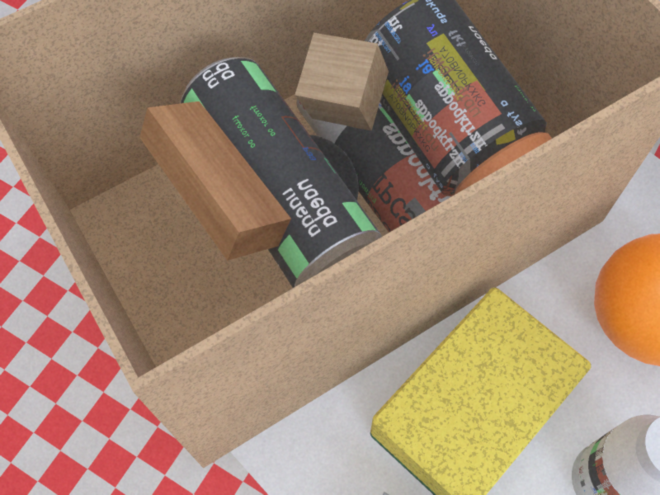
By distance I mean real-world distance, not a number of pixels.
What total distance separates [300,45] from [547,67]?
0.160 metres

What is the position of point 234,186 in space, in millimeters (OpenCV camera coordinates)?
(-46, -30, 379)

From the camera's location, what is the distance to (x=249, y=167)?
393 mm

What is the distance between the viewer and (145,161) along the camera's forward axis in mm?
523

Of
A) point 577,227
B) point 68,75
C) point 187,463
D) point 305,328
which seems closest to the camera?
point 305,328

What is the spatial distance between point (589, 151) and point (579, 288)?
0.145 m

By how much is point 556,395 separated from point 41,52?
328 mm

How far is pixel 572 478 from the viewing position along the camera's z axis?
443mm

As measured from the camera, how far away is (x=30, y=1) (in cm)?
60.3

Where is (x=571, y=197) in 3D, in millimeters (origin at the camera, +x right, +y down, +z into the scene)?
(131, -27, 423)

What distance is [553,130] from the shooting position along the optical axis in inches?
19.89

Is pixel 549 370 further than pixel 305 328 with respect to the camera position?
Yes

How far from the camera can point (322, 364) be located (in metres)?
0.414

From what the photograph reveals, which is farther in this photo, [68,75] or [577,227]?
[577,227]

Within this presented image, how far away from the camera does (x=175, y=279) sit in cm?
49.7

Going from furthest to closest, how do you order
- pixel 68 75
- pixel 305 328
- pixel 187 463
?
pixel 187 463 → pixel 68 75 → pixel 305 328

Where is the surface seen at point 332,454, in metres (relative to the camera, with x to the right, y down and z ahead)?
(0.002, 0.120, 0.452)

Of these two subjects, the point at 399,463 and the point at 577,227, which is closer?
the point at 399,463

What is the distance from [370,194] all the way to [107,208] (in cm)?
17.8

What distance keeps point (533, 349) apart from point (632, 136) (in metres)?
0.128

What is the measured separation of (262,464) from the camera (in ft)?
1.478

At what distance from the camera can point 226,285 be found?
49.5 cm

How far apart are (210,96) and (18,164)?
0.113 metres
